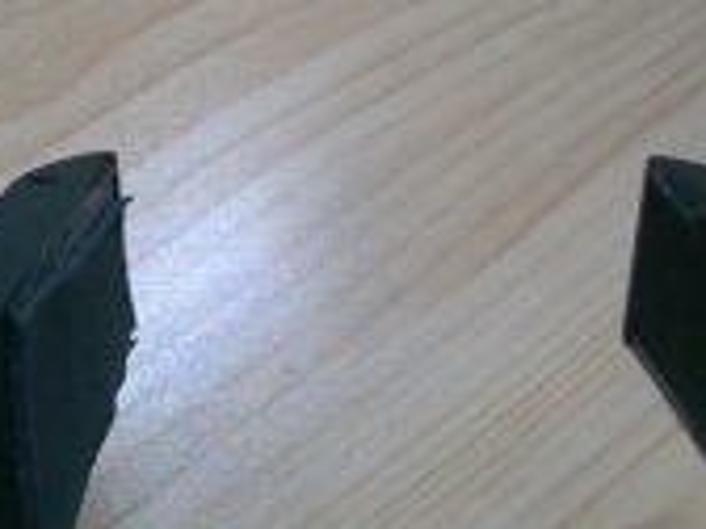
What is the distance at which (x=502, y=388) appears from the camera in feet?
0.532

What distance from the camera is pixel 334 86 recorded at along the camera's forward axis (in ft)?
0.592

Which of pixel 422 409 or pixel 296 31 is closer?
pixel 422 409

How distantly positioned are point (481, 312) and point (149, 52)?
0.079 metres

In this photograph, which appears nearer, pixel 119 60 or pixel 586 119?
pixel 119 60

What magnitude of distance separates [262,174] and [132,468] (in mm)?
58

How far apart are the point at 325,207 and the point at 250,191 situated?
0.56 inches

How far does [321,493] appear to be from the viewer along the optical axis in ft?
0.472

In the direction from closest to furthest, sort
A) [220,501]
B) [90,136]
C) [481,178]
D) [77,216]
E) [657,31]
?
[77,216]
[220,501]
[90,136]
[481,178]
[657,31]

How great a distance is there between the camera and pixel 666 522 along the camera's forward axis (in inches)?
6.30

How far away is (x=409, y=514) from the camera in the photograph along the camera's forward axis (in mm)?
147

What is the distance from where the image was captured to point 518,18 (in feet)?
0.674

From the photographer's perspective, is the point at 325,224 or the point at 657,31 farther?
the point at 657,31

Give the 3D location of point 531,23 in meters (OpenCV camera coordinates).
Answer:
(0.040, -0.055, 0.206)

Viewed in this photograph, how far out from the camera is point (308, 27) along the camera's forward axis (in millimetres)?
186

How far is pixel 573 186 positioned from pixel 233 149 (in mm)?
71

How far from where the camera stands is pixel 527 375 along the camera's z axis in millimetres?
165

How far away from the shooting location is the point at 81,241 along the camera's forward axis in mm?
88

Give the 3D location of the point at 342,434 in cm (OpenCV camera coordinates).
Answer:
(-0.2, 2.8, 14.9)

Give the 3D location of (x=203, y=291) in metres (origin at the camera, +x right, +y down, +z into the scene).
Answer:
(-0.025, 0.005, 0.153)

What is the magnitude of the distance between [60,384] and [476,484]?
3.47 inches

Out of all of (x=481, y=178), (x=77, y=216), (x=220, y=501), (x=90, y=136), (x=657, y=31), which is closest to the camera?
(x=77, y=216)

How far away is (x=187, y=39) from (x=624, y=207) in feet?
0.311
